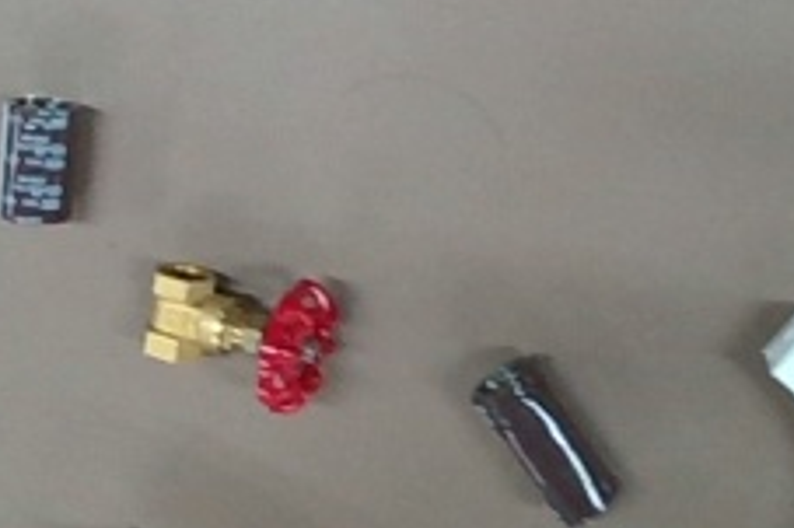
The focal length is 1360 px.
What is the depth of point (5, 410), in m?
0.568
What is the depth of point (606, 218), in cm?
52.6
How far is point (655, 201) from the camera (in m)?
0.523
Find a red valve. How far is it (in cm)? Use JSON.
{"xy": [299, 344], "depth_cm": 50.5}
